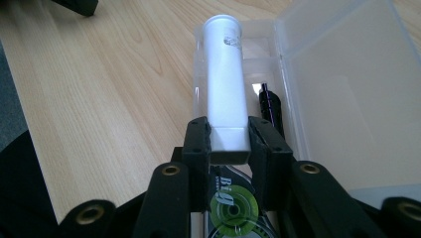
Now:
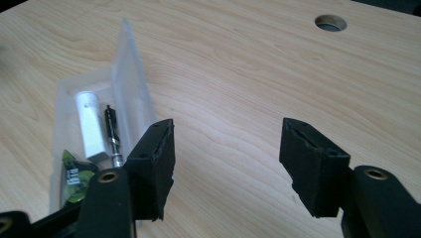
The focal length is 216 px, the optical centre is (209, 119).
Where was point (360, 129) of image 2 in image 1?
out of view
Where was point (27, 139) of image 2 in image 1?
[148, 100]
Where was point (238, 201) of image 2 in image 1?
out of view
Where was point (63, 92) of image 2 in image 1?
[195, 42]
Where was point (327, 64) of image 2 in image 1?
out of view
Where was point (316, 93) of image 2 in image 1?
out of view
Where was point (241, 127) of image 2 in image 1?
out of view
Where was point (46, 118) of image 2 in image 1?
[172, 76]
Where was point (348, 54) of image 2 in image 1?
out of view
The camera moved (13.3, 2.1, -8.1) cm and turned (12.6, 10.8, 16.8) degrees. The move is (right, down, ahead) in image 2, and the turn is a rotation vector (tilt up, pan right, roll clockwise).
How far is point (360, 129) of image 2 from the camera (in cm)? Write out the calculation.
In image 1: out of view, so can't triangulate
Depth ≈ 23.8 cm
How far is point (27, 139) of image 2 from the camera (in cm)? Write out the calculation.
In image 1: (148, 100)
Lens distortion: small
Corrected for the turn = (148, 100) rotated by (-12.6, -10.8, -16.8) degrees = (104, 174)
Shift in x = 104 - 27 = 77 px
Pixels from centre = 104 - 209 = -105 px
Depth = (focal length × move right - pixels from centre × move ahead) / shift = (216 × 13.3 - (-105) × (-8.1)) / 77 = (2872.8 - 850.5) / 77 = 2022.3 / 77 = 26.3 cm
